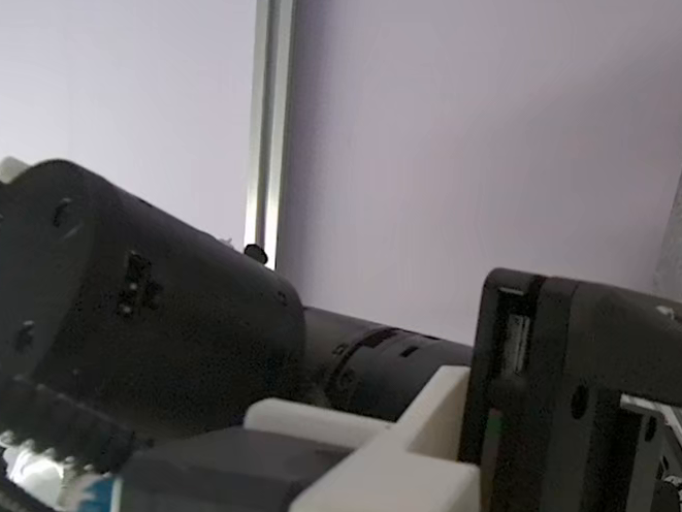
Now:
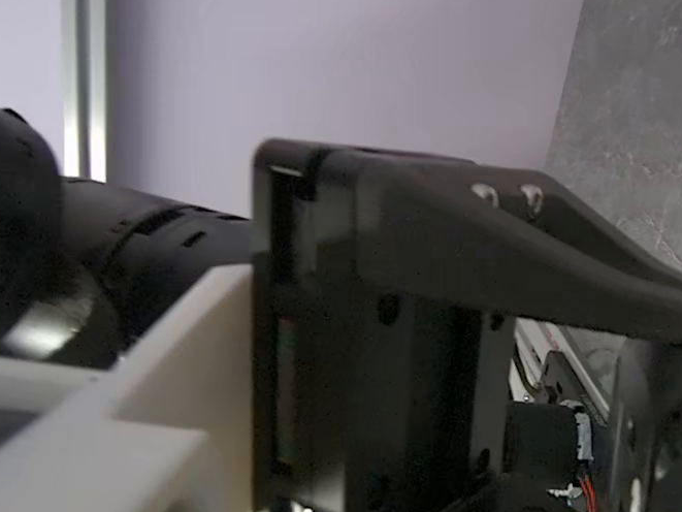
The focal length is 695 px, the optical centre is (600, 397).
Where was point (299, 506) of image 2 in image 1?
moved
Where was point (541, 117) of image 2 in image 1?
[659, 198]
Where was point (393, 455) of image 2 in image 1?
moved
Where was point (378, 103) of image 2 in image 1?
[508, 188]
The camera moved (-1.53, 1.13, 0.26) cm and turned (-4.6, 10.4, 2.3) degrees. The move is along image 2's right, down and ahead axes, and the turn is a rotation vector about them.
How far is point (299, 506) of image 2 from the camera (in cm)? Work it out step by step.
In image 1: it moved, so can't triangulate
Depth by eye ≈ 14.9 cm
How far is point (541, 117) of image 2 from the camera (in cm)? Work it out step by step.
In image 1: (659, 198)
Lens distortion: small, but non-square pixels can throw off triangulation
Depth by eye ≈ 67.1 cm
